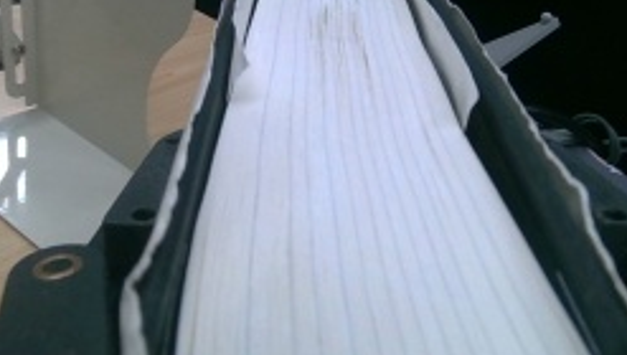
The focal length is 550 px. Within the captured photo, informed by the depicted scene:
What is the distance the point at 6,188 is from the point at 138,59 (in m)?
0.111

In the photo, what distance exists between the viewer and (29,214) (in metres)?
0.314

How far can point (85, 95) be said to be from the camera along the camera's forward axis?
361 mm

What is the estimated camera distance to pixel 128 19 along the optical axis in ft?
1.028

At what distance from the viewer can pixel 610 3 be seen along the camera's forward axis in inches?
29.78

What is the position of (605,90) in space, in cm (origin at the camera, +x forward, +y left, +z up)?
(79.4, -41.7, 12.6)

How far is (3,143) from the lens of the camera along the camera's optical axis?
35.4cm

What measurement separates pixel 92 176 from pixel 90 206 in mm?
29

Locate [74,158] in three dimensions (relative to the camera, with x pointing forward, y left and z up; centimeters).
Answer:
(36.2, 16.0, 1.3)

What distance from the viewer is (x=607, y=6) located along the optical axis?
75.9 cm

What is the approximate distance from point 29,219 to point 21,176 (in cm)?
3.9

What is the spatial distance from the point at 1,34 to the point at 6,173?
94 mm

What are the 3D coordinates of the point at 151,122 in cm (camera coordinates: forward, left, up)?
(42.2, 12.7, 4.3)

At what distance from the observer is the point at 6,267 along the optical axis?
0.937 feet

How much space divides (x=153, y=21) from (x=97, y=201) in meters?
0.117

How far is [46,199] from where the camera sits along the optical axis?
0.327 metres

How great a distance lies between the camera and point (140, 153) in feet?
1.165
